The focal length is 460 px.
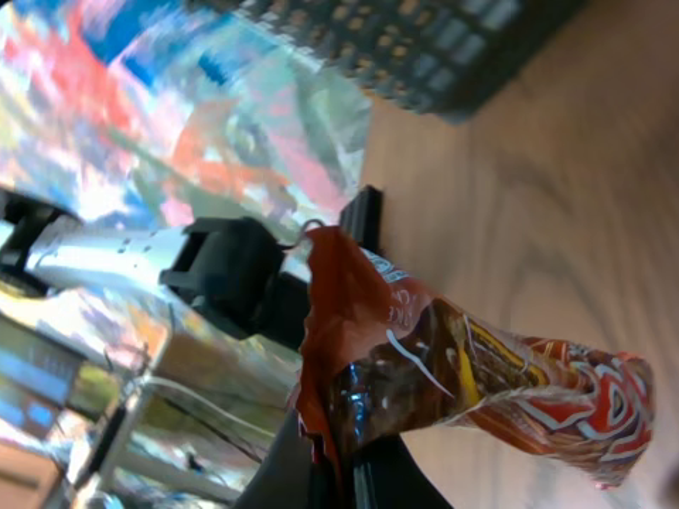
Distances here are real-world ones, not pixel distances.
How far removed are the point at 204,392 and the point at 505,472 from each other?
1.47m

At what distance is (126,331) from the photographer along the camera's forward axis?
166.8 centimetres

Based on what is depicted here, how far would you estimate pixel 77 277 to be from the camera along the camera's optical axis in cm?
42.6

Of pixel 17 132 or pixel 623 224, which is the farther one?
pixel 17 132

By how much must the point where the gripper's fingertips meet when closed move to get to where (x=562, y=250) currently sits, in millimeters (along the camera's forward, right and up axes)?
(176, 133, 36)

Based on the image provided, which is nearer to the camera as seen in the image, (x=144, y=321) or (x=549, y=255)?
(x=549, y=255)

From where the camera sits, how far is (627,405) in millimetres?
154

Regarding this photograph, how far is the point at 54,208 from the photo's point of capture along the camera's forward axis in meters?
0.48

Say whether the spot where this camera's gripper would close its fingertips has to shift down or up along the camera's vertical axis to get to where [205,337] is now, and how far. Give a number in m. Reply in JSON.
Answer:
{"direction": "down", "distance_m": 0.252}

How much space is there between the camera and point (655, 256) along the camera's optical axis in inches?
8.65

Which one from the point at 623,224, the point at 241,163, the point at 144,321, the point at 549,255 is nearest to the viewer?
the point at 623,224

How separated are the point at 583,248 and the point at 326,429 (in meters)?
0.23

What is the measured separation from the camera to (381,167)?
2.011ft

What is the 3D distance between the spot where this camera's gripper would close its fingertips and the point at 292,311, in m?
0.32

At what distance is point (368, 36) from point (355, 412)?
388mm

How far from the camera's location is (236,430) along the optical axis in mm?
1627

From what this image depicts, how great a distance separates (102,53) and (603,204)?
3.127ft

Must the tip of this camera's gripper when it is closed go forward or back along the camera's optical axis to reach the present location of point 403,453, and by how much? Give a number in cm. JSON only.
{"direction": "back", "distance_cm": 3.0}

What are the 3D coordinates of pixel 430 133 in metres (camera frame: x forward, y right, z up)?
(0.524, 0.103, 0.137)

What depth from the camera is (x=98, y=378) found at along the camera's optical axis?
5.396 feet

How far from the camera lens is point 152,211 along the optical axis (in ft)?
3.86

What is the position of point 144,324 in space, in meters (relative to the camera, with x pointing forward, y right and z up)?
(1.611, -0.693, -0.250)

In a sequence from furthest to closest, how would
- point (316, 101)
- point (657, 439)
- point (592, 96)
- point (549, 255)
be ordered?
1. point (316, 101)
2. point (592, 96)
3. point (549, 255)
4. point (657, 439)

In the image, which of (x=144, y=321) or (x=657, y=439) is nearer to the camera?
(x=657, y=439)

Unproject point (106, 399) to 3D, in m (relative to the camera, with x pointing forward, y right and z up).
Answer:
(1.754, -0.908, -0.566)

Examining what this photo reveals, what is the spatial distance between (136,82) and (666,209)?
0.96 meters

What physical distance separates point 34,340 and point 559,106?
1735mm
